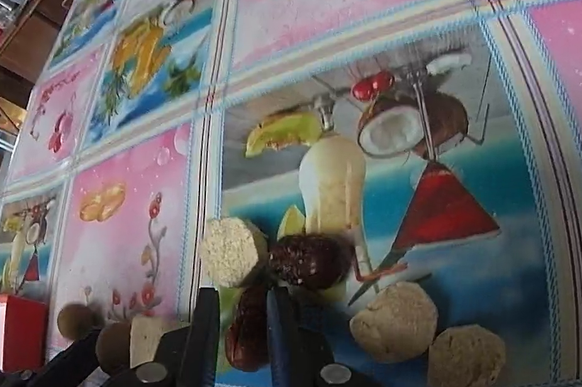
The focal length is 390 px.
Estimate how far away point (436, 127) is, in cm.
11.8
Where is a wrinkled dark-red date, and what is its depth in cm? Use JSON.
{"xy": [308, 261], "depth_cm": 11.7}
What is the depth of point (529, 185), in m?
0.093
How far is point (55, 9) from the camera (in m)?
1.176
